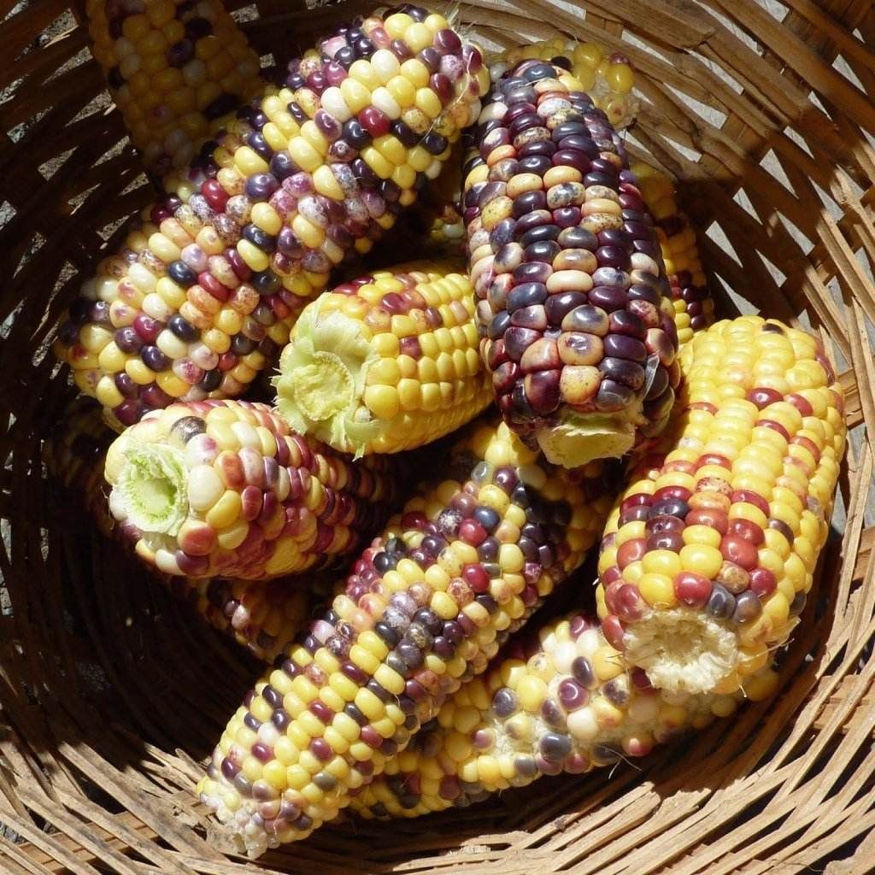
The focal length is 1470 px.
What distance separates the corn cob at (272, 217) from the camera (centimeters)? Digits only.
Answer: 39.8
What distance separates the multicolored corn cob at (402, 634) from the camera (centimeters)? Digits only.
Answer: 39.4
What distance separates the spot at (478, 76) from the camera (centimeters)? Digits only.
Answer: 40.0
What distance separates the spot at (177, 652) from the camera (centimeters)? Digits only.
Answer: 47.9
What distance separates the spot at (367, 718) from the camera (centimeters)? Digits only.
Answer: 39.4
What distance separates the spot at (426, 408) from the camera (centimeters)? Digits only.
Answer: 39.2
